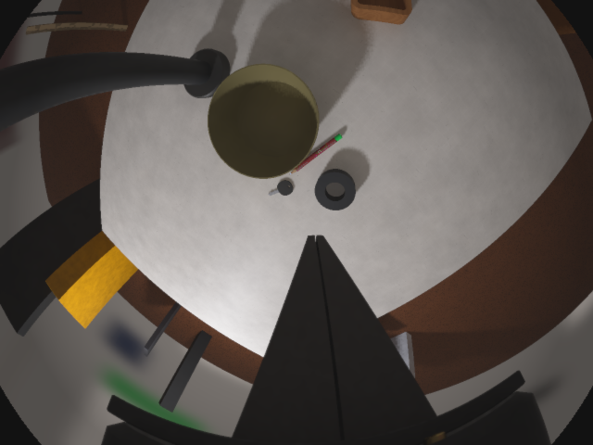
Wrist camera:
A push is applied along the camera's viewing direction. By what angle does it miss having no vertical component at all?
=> ~57 deg.
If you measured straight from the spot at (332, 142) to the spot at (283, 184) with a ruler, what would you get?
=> ~111 millimetres.
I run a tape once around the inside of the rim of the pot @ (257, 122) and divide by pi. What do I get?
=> ~155 millimetres.
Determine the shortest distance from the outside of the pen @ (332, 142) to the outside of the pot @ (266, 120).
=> ~17 millimetres.
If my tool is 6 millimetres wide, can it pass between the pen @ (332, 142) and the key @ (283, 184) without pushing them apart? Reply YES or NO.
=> YES.
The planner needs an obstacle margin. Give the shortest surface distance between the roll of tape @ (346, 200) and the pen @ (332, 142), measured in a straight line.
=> ~27 millimetres.
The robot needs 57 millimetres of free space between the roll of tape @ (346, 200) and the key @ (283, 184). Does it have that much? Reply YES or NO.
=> NO.
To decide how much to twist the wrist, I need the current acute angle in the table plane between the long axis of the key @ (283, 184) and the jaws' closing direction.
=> ~25 deg.
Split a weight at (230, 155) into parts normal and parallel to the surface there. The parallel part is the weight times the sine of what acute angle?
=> ~81 deg.
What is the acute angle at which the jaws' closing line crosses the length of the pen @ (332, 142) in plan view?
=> ~41 deg.
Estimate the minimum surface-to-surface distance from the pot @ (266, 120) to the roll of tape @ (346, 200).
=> ~44 millimetres.
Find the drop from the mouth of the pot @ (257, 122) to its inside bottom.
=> ~60 millimetres.
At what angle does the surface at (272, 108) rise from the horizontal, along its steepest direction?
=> ~0 deg.
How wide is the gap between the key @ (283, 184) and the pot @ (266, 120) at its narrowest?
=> ~37 millimetres.
